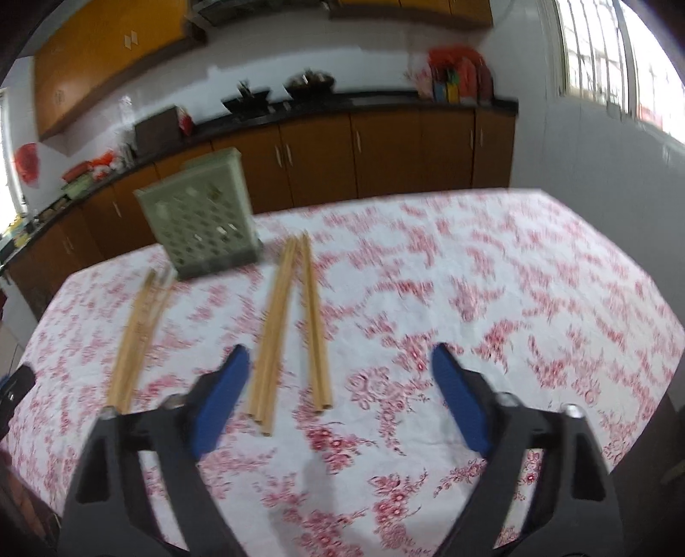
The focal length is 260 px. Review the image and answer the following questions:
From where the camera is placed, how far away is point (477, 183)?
1538 mm

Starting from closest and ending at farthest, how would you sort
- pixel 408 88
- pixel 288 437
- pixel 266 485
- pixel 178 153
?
1. pixel 266 485
2. pixel 288 437
3. pixel 178 153
4. pixel 408 88

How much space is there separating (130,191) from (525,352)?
6.082 ft

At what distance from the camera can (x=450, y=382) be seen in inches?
3.70

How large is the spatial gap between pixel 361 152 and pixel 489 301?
4.311ft

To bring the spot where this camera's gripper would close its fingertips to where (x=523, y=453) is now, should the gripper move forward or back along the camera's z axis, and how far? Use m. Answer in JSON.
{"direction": "back", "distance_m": 0.083}

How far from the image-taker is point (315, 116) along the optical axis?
117.6cm

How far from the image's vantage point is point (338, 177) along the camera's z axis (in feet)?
4.629

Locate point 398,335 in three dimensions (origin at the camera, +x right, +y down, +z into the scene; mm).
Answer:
(51, 49, 227)

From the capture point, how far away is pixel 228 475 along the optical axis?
0.136 metres

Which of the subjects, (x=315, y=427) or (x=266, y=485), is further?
(x=315, y=427)

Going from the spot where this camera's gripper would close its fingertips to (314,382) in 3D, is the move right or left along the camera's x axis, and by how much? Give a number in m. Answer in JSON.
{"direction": "left", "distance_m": 0.022}

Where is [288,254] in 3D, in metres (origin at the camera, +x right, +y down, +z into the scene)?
(-0.068, -0.033, 0.337)

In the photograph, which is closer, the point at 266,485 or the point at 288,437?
the point at 266,485

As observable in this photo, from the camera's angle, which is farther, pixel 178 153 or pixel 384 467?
pixel 178 153

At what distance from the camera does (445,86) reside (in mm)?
1410

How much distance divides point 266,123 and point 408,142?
795 mm

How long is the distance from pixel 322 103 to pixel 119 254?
1.718 m

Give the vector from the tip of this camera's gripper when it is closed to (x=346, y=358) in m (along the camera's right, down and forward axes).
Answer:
(0.003, 0.029, 0.084)

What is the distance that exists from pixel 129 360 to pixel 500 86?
226.9cm

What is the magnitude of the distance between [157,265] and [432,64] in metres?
2.101

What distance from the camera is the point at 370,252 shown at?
331 millimetres

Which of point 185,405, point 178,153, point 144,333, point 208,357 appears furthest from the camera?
point 178,153

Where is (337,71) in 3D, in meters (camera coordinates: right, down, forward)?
(-0.027, -1.472, 1.436)

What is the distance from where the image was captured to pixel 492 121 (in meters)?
1.266

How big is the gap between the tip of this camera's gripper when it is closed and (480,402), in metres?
0.073

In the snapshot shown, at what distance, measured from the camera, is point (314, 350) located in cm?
22.1
